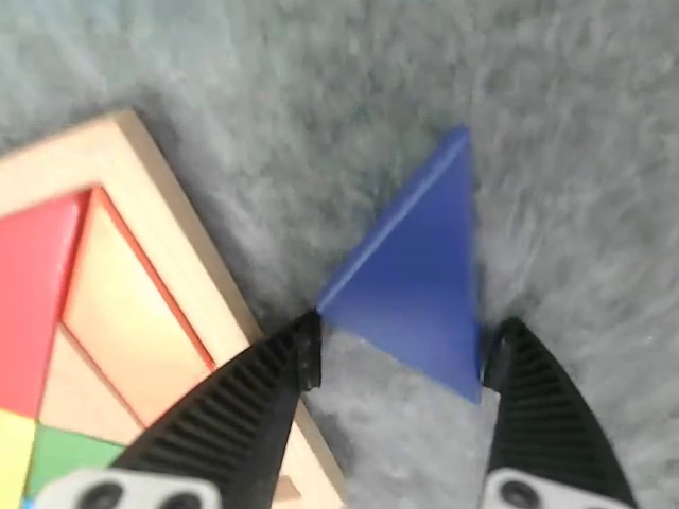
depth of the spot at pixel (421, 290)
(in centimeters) 11.4 centimeters
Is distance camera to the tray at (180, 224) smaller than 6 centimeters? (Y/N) N
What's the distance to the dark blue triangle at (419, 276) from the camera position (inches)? 4.4 inches
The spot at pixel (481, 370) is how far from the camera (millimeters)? 130 millimeters
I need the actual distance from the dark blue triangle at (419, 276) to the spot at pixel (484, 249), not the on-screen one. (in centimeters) 1.7 centimeters
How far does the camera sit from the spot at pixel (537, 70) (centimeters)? 9.2 centimeters
